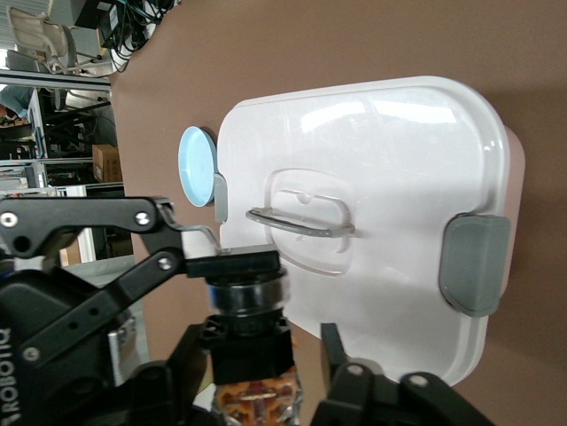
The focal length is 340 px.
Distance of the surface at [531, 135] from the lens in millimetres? 311 mm
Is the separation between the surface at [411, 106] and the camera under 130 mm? No
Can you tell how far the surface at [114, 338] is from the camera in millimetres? 147 mm
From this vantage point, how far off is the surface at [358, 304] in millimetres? 295 mm
